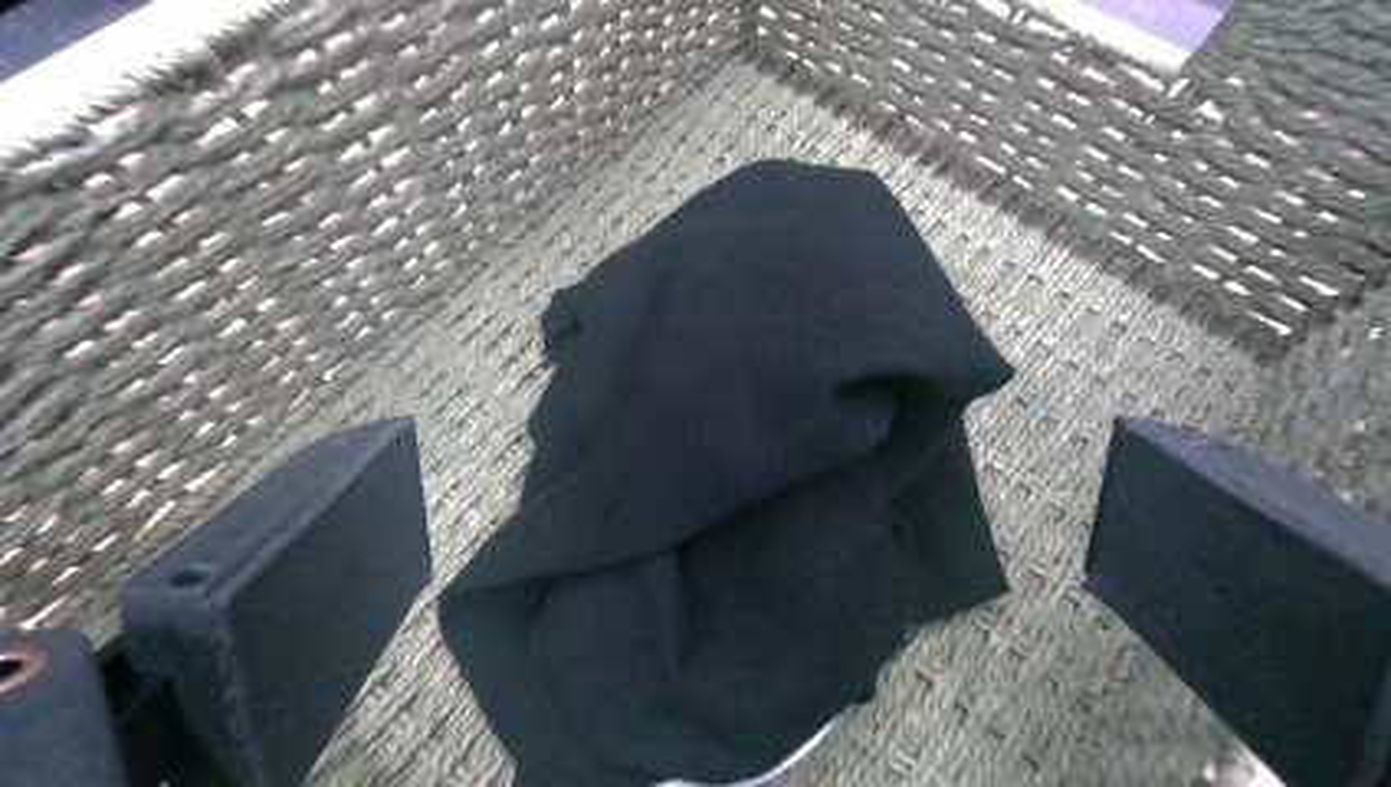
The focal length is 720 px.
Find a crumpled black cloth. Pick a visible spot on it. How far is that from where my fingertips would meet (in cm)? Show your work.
Where the fingertips would meet: at (750, 434), depth ≈ 11.2 cm
Crumpled black cloth: at (756, 477), depth ≈ 15.5 cm
Ahead = object depth − fingertip depth = 15.5 − 11.2 = 4.3 cm
Right of the fingertips ≈ 0.5 cm
Down from the fingertips ≈ 1.2 cm
Straight-line distance = √(ahead² + right² + down²) = √(4.3² + 0.5² + 1.2²) = 4.5 cm
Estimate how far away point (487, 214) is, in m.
0.255
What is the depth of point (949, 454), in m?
0.210
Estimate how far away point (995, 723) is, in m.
0.202
